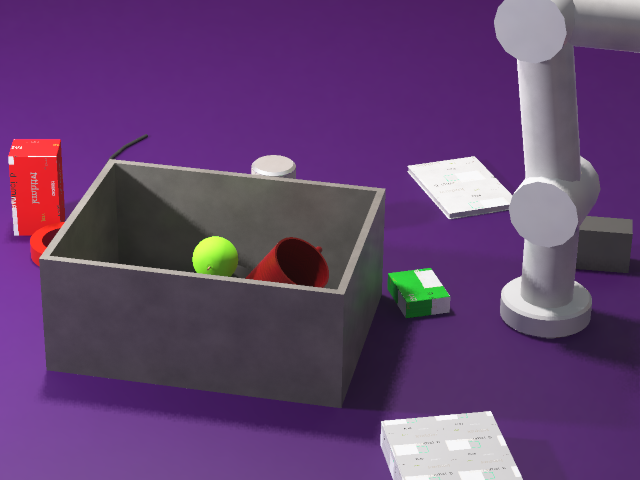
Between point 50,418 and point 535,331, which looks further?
point 535,331

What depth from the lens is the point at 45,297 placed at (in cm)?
237.0

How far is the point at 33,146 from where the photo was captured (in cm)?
271.8

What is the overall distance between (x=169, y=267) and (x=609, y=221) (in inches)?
25.57

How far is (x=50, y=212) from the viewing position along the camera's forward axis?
273.4cm

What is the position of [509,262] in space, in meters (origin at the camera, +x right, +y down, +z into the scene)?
(0.281, 0.033, 2.702)

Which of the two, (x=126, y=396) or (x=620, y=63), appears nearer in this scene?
(x=126, y=396)

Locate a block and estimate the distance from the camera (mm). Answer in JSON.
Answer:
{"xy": [605, 244], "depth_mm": 2662}

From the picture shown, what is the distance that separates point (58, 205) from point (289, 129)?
1.708ft

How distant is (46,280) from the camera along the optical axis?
2357 millimetres

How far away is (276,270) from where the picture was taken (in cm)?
241.9

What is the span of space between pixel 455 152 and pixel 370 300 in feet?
1.933

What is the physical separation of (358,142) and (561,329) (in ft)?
2.219

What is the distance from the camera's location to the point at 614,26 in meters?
2.344

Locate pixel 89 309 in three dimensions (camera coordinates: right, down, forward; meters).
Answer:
(-0.299, 0.090, 2.365)

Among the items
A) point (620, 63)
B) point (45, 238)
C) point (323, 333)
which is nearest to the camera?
point (323, 333)

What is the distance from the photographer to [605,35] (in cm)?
235.0

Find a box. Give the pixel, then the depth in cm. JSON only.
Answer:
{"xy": [36, 184], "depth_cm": 271.1}

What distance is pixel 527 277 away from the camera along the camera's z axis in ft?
8.253
